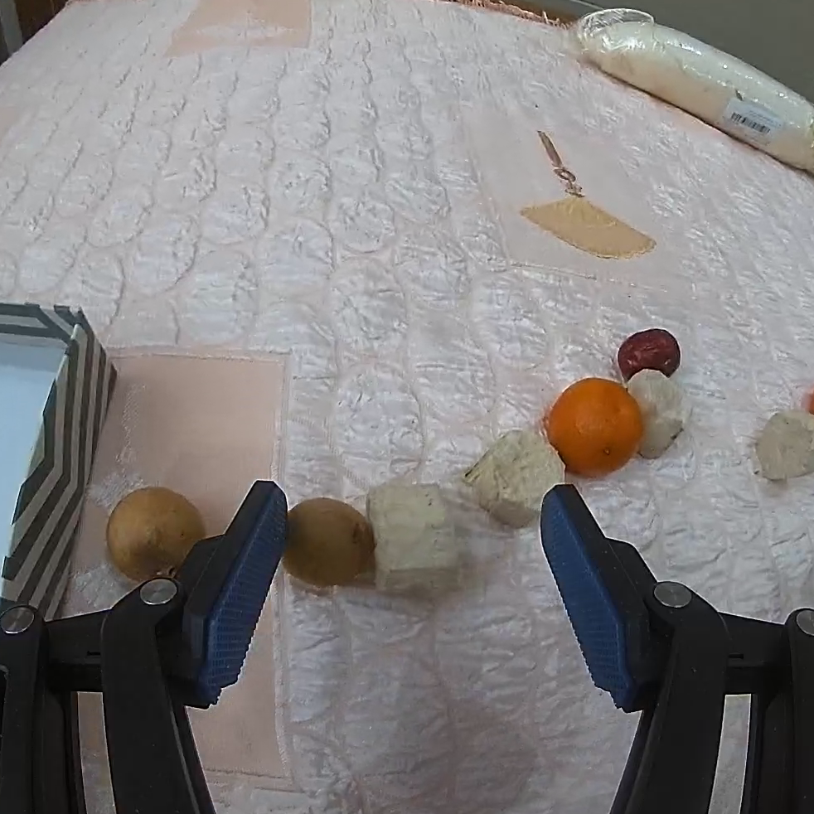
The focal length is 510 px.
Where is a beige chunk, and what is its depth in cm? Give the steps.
Position in the image: (417, 538)
Edge pixels: (375, 542), (456, 532)
Span in pixels = √((456 - 375)² + (542 - 532)²) = 82 px
Actual span ≈ 2.3 cm
Depth = focal length · actual span / span in pixels = 510 · 2.3 / 82 = 14.3 cm
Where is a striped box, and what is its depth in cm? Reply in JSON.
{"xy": [67, 428], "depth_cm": 11.8}
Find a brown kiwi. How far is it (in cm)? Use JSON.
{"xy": [328, 542], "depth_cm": 12.4}
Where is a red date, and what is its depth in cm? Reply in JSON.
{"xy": [649, 354], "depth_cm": 18.3}
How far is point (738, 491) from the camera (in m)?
0.175
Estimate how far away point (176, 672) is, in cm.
6.1
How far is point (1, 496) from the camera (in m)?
0.123
